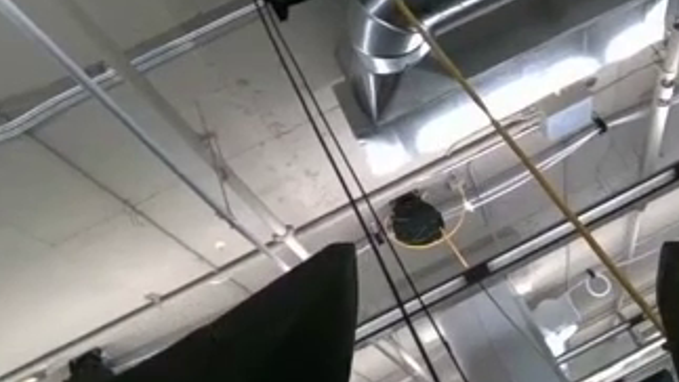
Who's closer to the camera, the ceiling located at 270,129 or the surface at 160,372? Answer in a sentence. Looking at the ceiling located at 270,129 and the surface at 160,372, the camera sits closer to the surface at 160,372.
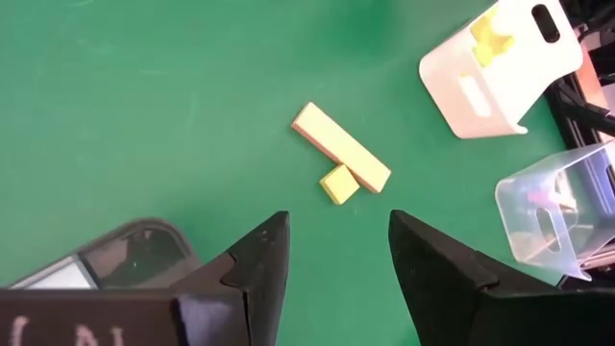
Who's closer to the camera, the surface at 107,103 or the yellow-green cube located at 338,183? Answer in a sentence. Looking at the surface at 107,103 and the yellow-green cube located at 338,183, the camera sits closer to the surface at 107,103.
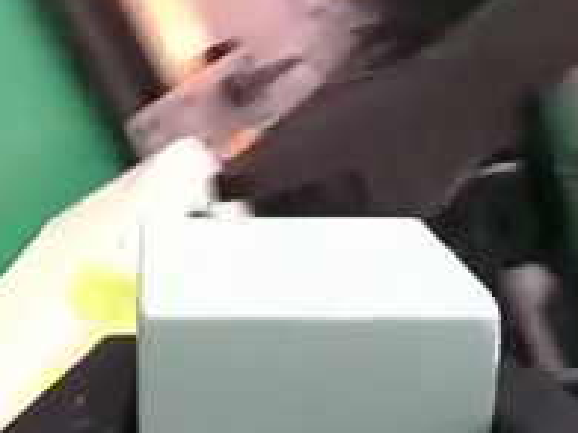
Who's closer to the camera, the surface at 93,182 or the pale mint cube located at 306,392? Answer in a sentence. Looking at the surface at 93,182 and the pale mint cube located at 306,392, the camera sits closer to the pale mint cube located at 306,392.
